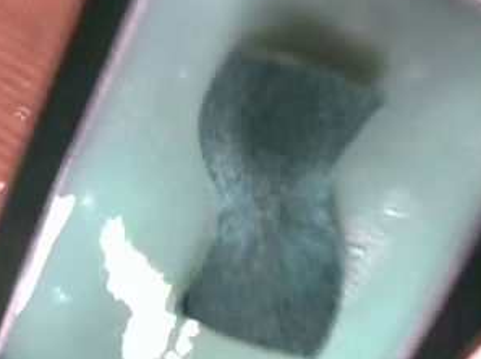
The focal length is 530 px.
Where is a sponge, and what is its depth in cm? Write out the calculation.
Position in the image: (285, 110)
Opposite edges: (242, 341), (300, 59)
Size in the image = √((300 - 242)² + (341 - 59)²) = 288 px
Real size ≈ 11.8 cm
Distance = focal length · real size / size in the image = 530 · 11.8 / 288 = 21.7 cm
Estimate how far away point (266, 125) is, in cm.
21.3
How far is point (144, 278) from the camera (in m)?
0.241
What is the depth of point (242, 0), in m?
0.219
